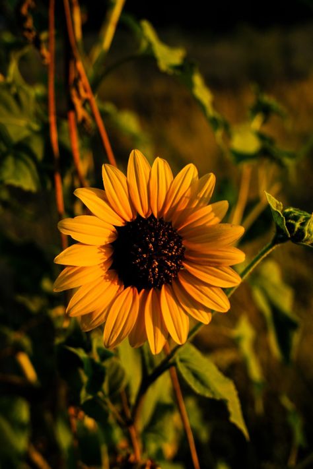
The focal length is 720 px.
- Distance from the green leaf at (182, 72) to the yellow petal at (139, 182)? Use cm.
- Around 10.7cm
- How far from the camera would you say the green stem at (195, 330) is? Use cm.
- Around 31.6cm
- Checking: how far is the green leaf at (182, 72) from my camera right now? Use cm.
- Around 40.2cm
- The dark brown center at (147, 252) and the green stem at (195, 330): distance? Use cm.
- Around 5.3cm
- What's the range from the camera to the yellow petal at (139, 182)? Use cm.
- Around 32.3cm
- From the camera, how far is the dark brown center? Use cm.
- Around 35.2cm
